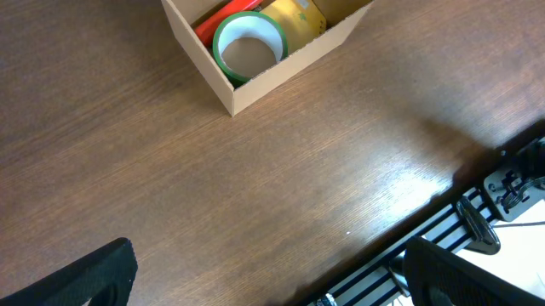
Figure out the distance from the fingertips to the red marker near <209, 26>.
12.7 in
Euclidean distance, fingertips → the green tape roll near <250, 25>?
12.7 in
